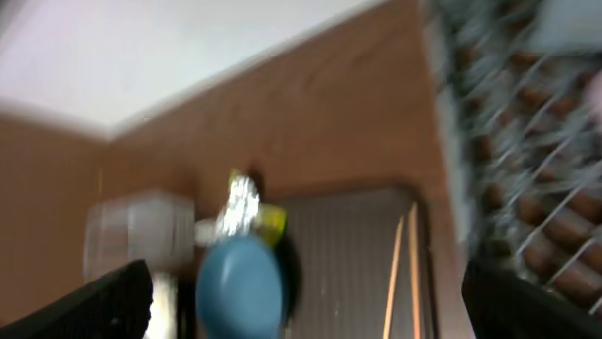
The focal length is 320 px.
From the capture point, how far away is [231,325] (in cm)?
58.2

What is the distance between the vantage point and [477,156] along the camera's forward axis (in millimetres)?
402

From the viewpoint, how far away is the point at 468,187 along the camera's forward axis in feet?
1.177

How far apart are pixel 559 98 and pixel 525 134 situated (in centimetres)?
5.2

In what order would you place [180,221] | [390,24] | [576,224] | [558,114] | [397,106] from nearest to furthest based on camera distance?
[576,224], [558,114], [397,106], [390,24], [180,221]

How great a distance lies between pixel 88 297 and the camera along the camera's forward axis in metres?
0.069

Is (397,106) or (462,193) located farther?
(397,106)

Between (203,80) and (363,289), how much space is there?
591mm

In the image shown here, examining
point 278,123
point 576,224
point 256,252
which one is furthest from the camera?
point 278,123

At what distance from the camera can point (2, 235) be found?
80.9cm

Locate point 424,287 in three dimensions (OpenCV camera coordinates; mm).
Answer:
(161, 154, 418)

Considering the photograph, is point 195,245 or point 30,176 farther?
point 30,176

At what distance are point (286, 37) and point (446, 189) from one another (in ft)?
1.367

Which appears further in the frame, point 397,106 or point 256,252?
point 256,252

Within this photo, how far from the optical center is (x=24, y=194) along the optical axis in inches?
33.89

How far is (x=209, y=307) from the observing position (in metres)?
0.589

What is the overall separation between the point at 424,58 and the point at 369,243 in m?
0.287

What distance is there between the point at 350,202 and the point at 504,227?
207 mm

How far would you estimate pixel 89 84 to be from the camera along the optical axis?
0.764 meters

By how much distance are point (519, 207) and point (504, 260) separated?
62 millimetres

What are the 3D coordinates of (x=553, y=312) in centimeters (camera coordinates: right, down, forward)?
(5.0, 2.8, 6.3)

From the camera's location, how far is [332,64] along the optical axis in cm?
58.0

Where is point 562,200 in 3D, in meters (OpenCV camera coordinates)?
(0.282, 0.034, 0.344)
